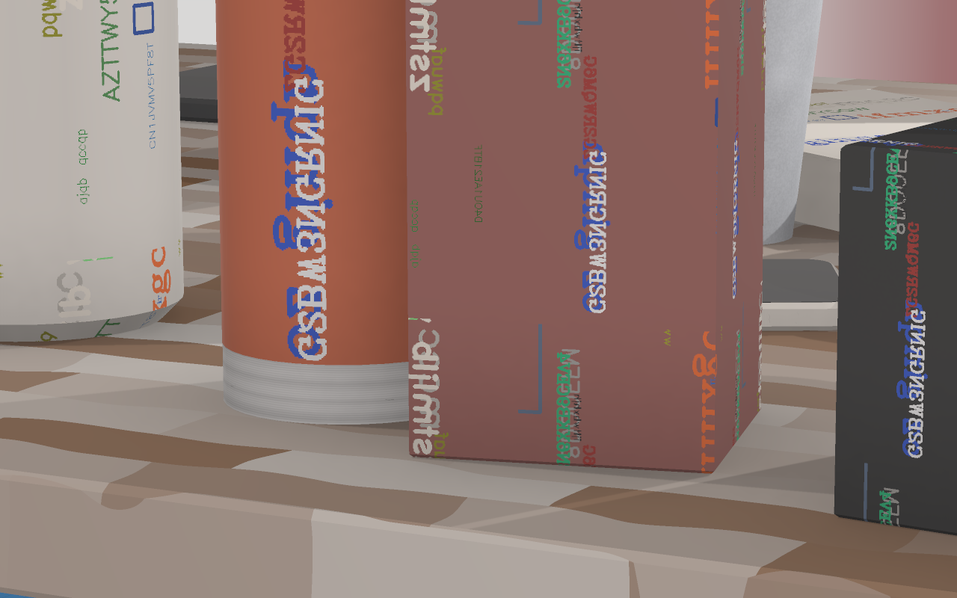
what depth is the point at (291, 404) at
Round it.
77 centimeters.
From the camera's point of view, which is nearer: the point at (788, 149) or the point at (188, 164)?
The point at (788, 149).
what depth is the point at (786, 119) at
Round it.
102 centimeters.
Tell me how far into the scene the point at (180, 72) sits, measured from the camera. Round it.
143 centimeters.
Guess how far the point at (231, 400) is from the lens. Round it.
79 centimeters.
